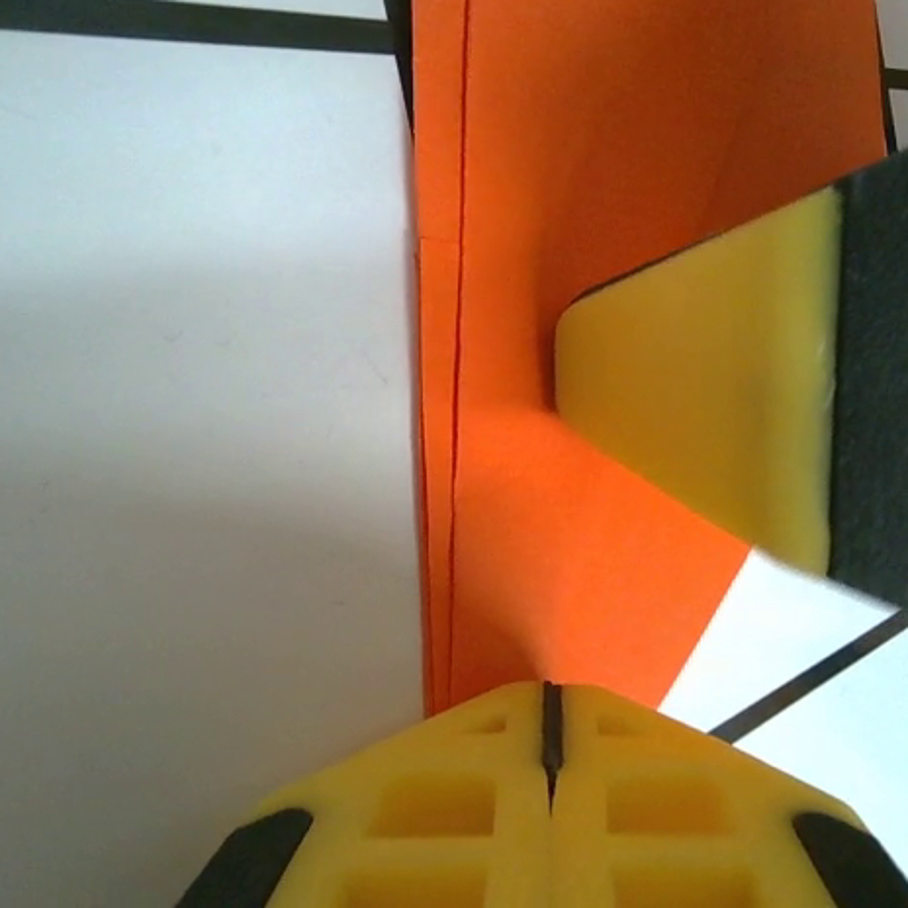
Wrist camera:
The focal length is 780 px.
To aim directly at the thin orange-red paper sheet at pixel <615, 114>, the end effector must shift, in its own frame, up.
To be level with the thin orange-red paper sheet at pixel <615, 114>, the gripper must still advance 46 millimetres.
